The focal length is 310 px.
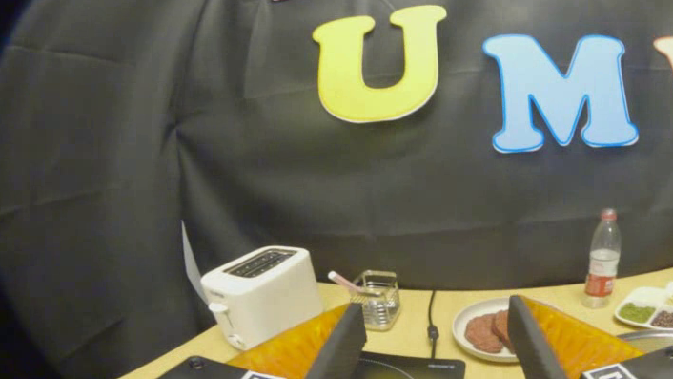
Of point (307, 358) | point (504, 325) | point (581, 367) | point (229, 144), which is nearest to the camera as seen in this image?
point (581, 367)

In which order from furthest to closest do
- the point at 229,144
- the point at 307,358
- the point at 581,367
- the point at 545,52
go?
the point at 229,144 > the point at 545,52 > the point at 307,358 > the point at 581,367

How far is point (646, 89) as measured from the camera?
1.230ft

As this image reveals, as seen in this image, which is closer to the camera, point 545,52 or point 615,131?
point 615,131

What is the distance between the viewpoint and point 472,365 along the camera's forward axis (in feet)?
1.239

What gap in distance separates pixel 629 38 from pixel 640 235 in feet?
1.823

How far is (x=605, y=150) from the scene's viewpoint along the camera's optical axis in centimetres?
45.2

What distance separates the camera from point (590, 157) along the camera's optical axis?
18.60 inches

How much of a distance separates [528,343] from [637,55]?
794 millimetres

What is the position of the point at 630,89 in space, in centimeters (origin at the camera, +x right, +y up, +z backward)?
(63.3, 25.5, -40.0)

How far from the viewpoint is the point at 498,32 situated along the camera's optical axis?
53.7cm

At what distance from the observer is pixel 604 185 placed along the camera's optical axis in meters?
0.460

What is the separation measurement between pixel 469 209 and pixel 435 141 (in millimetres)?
185

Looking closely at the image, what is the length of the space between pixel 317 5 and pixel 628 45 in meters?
0.849

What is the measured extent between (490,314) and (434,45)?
2.187ft

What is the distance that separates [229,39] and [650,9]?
4.185ft

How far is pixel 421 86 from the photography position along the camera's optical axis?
2.016 ft

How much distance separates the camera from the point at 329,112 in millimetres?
700

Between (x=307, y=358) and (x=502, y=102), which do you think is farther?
(x=502, y=102)

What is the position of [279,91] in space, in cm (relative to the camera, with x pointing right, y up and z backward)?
(-16.1, 28.3, -75.5)

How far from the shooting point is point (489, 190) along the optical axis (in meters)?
0.585

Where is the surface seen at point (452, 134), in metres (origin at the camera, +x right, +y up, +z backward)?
(0.243, 0.134, -0.601)
